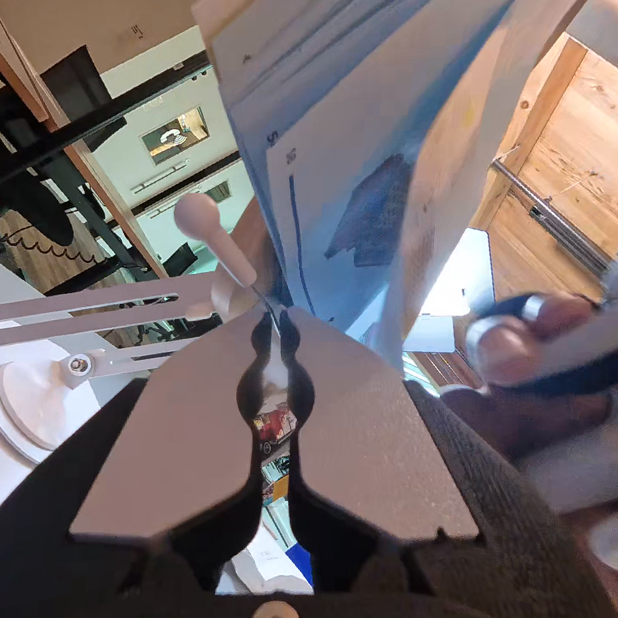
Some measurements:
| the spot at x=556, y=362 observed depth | 13.6 centimetres |
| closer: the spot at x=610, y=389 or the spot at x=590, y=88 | the spot at x=610, y=389 |
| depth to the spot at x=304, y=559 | 58.7 centimetres |
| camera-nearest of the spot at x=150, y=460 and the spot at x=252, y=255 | the spot at x=150, y=460 |
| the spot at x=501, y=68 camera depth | 12.4 centimetres |
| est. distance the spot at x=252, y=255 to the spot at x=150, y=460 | 6.6 centimetres |
